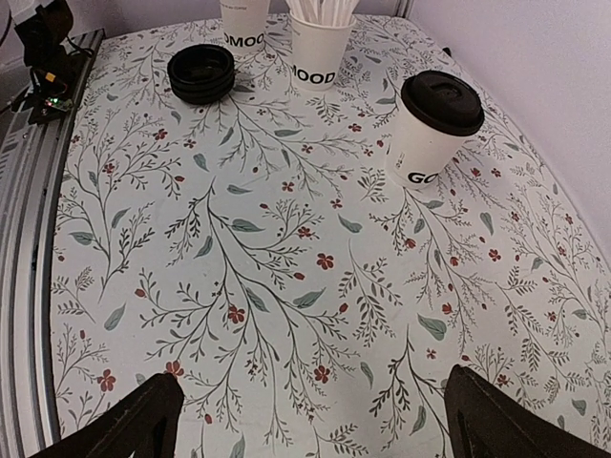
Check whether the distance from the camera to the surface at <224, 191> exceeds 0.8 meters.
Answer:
no
